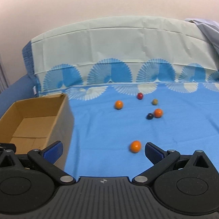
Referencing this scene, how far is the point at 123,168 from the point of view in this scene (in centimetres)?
32.8

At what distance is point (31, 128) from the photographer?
1.505ft

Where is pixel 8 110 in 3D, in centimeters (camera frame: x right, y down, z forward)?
(-43.3, 0.3, 41.5)

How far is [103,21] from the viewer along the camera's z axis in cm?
60.2

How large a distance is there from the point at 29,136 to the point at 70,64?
47.1 cm

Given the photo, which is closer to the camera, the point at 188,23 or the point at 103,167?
the point at 103,167

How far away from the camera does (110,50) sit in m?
0.669

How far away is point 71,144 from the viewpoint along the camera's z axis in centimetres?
42.2

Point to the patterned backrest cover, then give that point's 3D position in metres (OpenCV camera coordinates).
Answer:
(114, 50), at (0.028, -0.338, 0.670)

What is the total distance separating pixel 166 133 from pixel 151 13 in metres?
0.798

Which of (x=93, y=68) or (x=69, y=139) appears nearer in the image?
(x=69, y=139)

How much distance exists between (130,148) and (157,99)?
1.048 ft

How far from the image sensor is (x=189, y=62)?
2.223 feet

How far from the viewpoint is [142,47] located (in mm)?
662

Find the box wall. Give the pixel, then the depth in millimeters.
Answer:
[61, 121], 377 millimeters

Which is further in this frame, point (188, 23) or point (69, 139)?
point (188, 23)

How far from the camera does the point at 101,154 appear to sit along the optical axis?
376 mm

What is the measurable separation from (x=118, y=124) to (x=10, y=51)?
109.5 centimetres

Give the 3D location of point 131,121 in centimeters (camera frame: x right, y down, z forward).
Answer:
(8.5, 4.6, 49.2)

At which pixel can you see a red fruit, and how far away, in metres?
(139, 96), 0.601 metres
